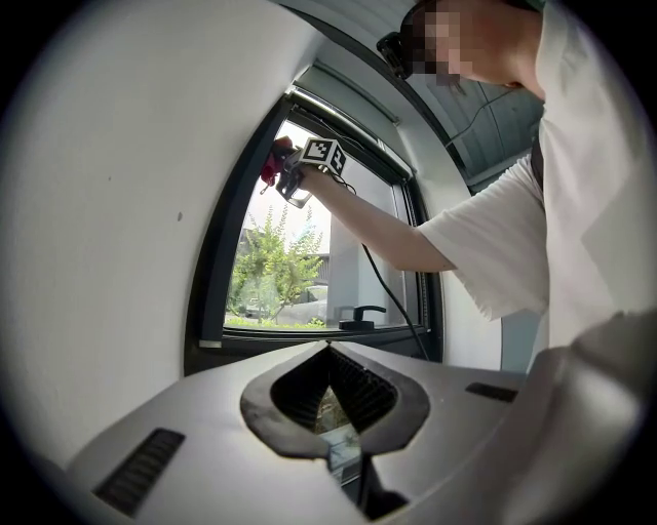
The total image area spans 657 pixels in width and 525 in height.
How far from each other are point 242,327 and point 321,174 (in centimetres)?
33.9

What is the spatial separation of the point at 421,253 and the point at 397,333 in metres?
0.279

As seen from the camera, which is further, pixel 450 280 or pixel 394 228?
pixel 450 280

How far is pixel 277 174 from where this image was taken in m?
0.360

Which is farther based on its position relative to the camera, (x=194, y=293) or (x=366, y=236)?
(x=366, y=236)

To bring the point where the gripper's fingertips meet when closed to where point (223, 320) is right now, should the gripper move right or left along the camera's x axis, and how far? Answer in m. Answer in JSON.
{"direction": "left", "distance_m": 0.160}

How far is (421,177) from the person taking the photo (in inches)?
28.15

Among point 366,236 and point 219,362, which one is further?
point 366,236

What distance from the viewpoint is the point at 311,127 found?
50.8cm

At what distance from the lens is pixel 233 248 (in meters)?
0.227

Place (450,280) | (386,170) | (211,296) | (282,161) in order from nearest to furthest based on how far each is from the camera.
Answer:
(211,296) → (282,161) → (450,280) → (386,170)

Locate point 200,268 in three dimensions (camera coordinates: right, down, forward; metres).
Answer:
(-0.173, 0.005, 0.179)

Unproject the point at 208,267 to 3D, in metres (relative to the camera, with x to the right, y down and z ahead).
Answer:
(-0.173, 0.004, 0.197)

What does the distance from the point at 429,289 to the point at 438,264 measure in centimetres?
41.1

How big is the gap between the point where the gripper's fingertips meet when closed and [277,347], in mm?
169

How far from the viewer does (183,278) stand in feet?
0.437

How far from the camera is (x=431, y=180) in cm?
65.8

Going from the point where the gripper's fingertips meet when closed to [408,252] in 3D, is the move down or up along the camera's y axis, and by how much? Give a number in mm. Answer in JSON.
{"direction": "up", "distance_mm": 75}

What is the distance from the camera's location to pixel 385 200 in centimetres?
76.5

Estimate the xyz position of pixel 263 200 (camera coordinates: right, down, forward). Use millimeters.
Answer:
(-167, -171, 378)

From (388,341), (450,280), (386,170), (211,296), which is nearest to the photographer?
(211,296)

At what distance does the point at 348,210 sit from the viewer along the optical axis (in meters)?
0.288

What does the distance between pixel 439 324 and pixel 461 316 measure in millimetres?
90

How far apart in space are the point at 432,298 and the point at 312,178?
616mm

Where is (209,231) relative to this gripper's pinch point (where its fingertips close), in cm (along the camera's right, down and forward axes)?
(-17.7, -10.2, 8.3)

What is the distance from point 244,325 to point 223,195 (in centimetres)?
23.6

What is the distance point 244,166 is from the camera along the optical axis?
257mm
